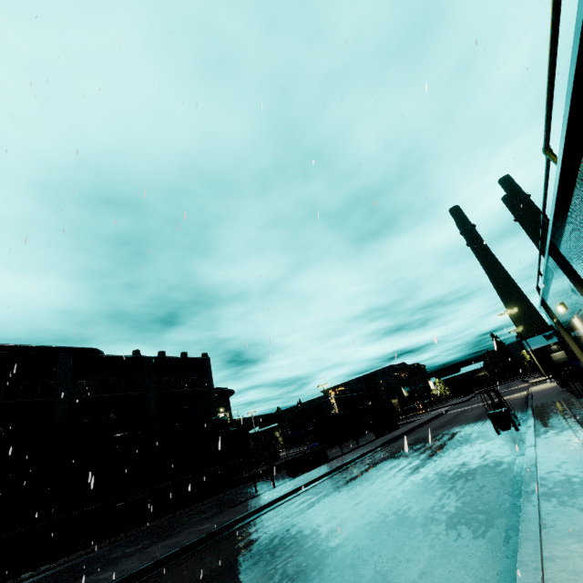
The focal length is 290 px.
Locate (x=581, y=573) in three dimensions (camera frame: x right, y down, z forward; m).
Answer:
(3.83, 3.72, 3.85)

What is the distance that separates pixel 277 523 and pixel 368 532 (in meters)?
5.14

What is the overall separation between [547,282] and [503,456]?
7.00 meters

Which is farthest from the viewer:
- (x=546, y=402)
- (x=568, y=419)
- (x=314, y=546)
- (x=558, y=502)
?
(x=546, y=402)

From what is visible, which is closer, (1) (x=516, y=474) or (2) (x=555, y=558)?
(2) (x=555, y=558)

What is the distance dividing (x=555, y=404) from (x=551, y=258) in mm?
17857

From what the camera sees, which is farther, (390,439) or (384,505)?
(390,439)

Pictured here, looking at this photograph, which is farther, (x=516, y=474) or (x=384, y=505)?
(x=384, y=505)

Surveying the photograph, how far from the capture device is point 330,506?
1180 centimetres

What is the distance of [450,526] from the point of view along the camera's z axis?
22.8 feet

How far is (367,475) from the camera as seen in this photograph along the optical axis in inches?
610

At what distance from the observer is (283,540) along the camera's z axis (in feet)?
30.7

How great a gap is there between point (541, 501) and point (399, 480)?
7422mm

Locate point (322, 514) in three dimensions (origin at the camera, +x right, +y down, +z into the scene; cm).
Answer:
(118, 839, 1098)

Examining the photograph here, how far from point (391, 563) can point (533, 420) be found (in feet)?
47.2

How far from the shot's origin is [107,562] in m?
14.3

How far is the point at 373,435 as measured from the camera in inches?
1657

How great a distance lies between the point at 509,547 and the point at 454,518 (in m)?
2.28

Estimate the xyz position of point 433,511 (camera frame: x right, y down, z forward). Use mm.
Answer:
(3956, 6144, 8141)

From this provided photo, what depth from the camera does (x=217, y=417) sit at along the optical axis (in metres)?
35.3

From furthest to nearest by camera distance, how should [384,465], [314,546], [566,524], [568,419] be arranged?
[384,465] > [568,419] > [314,546] > [566,524]

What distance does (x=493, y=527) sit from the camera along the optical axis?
6285mm

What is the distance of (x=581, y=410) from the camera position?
14516 mm
